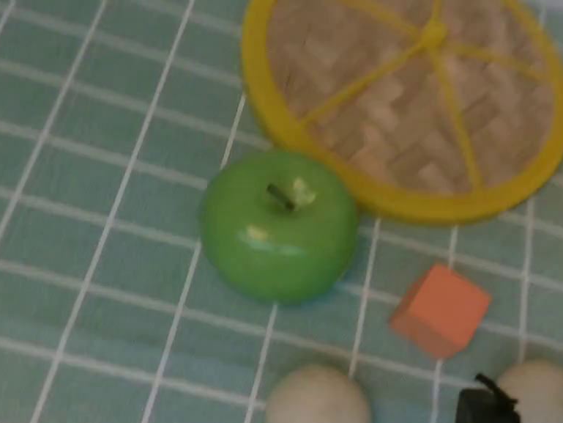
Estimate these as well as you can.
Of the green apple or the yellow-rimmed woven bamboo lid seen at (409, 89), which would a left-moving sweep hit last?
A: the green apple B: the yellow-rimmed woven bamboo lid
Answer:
A
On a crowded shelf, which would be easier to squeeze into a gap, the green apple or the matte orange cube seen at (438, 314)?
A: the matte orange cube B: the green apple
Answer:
A
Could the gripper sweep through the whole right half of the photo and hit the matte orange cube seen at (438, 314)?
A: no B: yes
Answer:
B
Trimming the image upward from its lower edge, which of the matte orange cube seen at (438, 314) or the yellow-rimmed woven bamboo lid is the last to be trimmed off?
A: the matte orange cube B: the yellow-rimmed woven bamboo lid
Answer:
B
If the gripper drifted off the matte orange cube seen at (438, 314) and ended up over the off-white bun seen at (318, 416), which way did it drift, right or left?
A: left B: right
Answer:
A
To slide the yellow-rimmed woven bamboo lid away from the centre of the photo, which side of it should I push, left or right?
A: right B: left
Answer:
B
